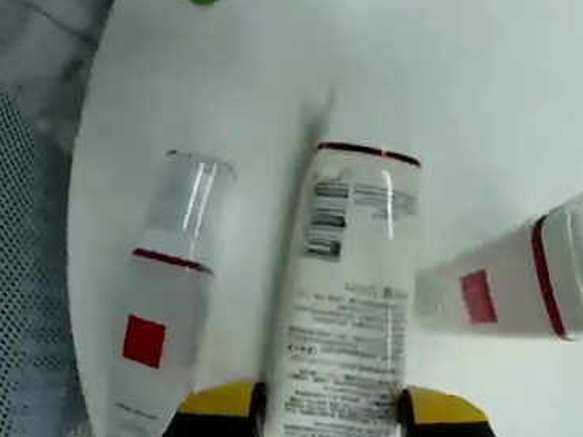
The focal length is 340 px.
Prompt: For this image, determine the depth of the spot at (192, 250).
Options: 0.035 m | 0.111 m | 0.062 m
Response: 0.111 m

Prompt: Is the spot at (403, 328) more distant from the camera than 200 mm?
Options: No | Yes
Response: No

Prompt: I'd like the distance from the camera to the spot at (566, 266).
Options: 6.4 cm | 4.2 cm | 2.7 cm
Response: 4.2 cm

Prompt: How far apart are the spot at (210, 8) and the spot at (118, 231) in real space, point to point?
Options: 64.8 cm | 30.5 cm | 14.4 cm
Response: 14.4 cm

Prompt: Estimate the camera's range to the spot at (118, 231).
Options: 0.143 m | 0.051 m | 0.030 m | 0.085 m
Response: 0.143 m

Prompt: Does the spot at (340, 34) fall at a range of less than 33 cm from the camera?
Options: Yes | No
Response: Yes

